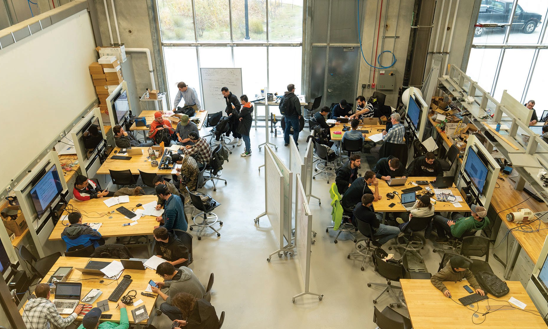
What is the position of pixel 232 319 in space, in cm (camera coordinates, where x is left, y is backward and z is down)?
(56, -519, 210)

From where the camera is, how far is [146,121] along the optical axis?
9152mm

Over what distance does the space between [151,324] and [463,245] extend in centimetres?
417

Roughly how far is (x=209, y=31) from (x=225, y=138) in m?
2.74

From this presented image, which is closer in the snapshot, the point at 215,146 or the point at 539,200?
the point at 539,200

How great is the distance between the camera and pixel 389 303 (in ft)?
17.6

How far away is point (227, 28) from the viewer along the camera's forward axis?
9948mm

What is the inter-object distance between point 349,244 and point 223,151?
10.4ft

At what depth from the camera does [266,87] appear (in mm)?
10606

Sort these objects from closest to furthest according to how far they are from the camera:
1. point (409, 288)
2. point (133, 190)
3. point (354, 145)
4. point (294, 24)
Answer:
point (409, 288)
point (133, 190)
point (354, 145)
point (294, 24)

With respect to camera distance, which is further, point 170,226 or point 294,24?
point 294,24

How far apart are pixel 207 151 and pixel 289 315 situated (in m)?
3.55

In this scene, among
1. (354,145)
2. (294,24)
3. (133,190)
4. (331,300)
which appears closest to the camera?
(331,300)

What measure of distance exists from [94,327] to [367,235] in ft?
12.3

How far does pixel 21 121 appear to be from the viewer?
6552 millimetres

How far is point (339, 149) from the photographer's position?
914 centimetres

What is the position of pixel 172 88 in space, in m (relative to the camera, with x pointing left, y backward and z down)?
(2.77, -10.68, -2.07)

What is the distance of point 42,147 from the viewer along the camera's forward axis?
284 inches

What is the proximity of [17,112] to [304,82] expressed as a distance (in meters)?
6.59

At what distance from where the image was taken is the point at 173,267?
4.56 metres

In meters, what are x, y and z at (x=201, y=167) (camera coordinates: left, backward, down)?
(1.38, -7.44, 0.07)

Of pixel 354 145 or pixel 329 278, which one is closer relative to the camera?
pixel 329 278

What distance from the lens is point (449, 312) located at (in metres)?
4.23
